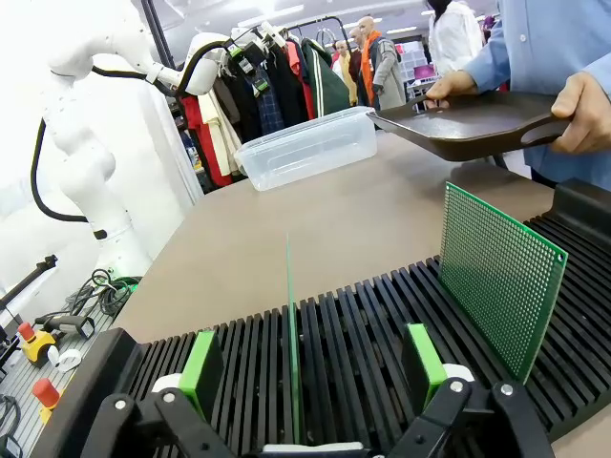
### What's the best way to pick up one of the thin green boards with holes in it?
Hold it gently by its edges and avoid bending it.

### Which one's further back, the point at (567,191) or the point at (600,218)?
The point at (567,191), by depth.

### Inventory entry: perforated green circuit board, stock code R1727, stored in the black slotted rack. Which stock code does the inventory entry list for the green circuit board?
The entry lists the stock code as R1727.

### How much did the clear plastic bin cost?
I can't tell what the bin cost from a photo.

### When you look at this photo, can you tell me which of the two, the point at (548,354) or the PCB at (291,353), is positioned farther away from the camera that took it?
I'd go with the PCB at (291,353).

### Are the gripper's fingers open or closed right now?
They're open.

